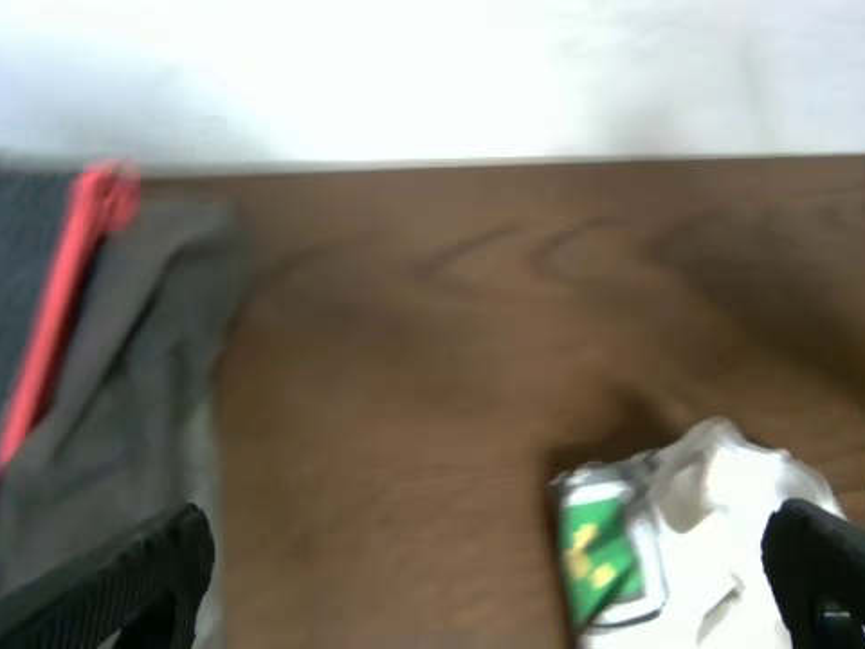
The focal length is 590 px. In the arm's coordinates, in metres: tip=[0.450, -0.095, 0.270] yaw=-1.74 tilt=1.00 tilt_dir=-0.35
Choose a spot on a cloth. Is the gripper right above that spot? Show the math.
Cloth: pixel (96, 475)
Where the gripper would land: (357, 622)
Error right in the image ≈ -0.126 m
Error up in the image ≈ 0.053 m
Image right, in the arm's axes = (cos(yaw), sin(yaw)) = (cos(-1.74), sin(-1.74)) = (-0.168, -0.986)
Image up, in the arm's axes = (-sin(yaw), cos(yaw)) = (0.986, -0.168)
Move = error right × image right + error up × image up = -0.126 × (-0.168, -0.986) + 0.053 × (0.986, -0.168) = (0.073, 0.115) m
Target = tip + move = (0.450, -0.095) + (0.073, 0.115) = (0.523, 0.020) m
Distance to move = √(0.073² + 0.115²) = 0.136 m
Lined up (within 0.02 m)? 0.136 ≥ 0.02, so no
